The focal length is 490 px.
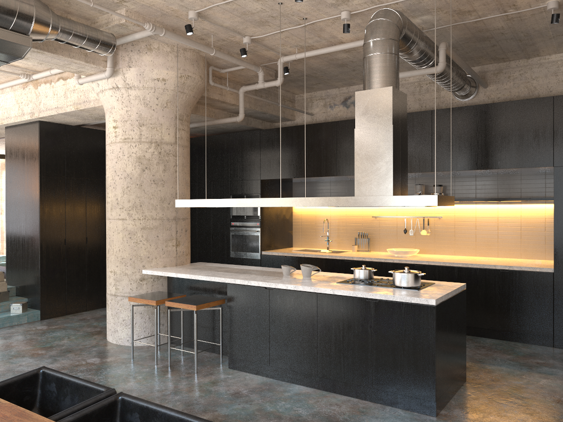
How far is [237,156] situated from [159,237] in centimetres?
292

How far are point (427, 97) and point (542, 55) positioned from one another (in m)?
1.66

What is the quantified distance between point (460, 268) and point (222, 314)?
324cm

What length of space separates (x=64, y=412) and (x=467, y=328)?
5.40 m

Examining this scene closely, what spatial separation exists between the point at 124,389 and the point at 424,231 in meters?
5.06

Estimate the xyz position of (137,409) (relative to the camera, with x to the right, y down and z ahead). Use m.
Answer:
(-0.71, 0.98, 2.40)

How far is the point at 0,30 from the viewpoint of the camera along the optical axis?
4108mm

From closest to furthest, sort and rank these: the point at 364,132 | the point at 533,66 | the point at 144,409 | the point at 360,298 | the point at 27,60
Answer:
the point at 144,409
the point at 360,298
the point at 364,132
the point at 27,60
the point at 533,66

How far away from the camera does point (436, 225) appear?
763 centimetres

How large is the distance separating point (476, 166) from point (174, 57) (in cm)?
406

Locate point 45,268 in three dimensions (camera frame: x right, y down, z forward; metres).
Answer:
(-3.59, 0.87, 7.41)

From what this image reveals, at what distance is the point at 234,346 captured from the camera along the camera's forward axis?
506 cm

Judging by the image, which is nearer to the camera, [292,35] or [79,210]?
[292,35]

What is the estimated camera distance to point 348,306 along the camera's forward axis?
14.2 feet

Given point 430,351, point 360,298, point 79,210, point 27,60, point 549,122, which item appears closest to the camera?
point 430,351

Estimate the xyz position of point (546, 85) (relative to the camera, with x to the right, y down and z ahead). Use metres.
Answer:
(3.68, -1.74, 6.78)

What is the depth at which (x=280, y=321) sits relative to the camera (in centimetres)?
473

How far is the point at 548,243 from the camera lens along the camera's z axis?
677cm

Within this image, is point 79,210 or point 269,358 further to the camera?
point 79,210

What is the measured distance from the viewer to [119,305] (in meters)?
6.03

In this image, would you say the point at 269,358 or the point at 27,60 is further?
the point at 27,60

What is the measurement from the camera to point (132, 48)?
5724mm

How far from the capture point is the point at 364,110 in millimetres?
4548
